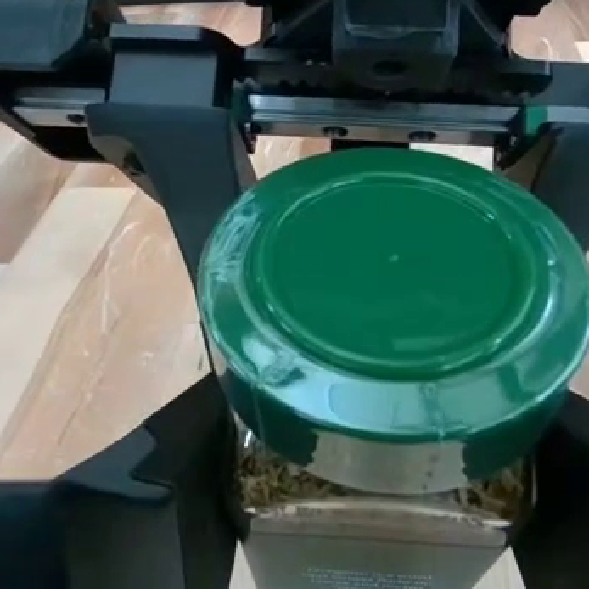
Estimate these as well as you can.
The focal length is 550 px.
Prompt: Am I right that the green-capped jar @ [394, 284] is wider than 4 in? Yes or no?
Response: No.

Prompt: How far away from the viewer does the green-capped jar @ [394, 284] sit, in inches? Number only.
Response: 2.6

